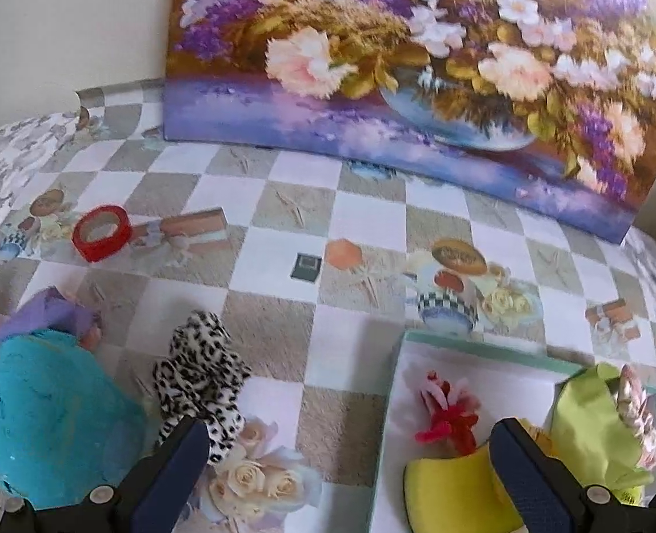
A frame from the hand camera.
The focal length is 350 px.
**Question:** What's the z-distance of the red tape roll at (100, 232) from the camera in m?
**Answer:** Approximately 0.262 meters.

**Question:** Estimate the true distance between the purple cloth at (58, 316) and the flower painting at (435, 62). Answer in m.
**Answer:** Best guess: 0.357 meters.

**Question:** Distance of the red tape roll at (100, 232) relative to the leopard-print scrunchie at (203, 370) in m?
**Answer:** Just about 0.181 meters.

